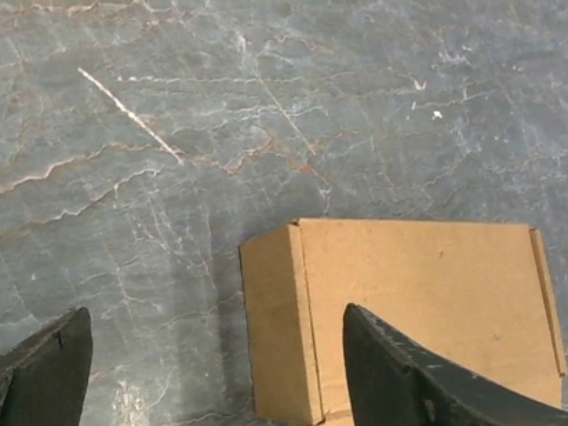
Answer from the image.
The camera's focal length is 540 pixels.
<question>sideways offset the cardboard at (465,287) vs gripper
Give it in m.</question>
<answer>Probably 0.133m to the right.</answer>
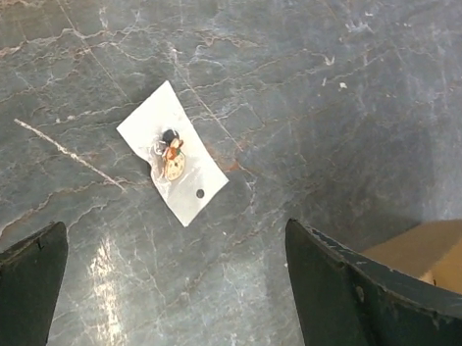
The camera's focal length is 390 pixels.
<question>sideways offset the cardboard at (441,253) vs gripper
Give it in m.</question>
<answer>Probably 0.200m to the right.</answer>
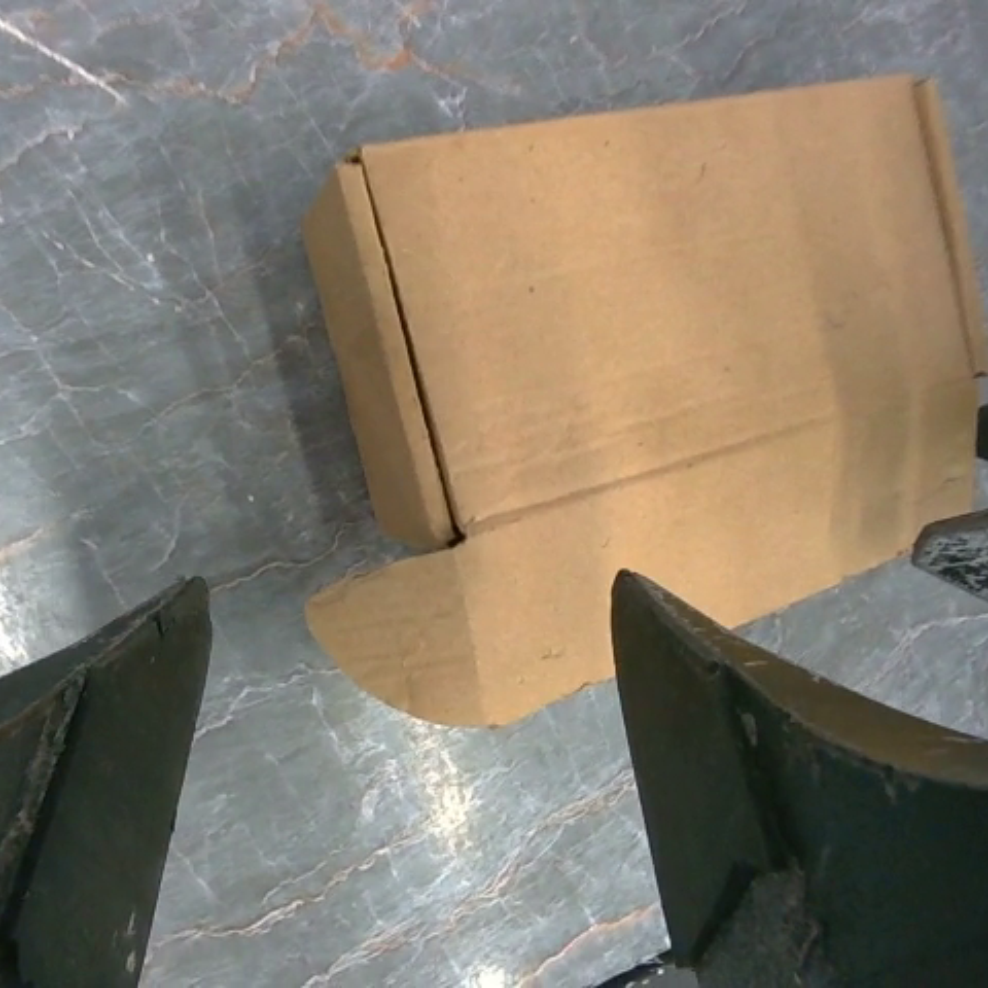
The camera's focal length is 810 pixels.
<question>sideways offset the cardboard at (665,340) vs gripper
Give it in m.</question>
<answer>Probably 0.065m to the right.</answer>
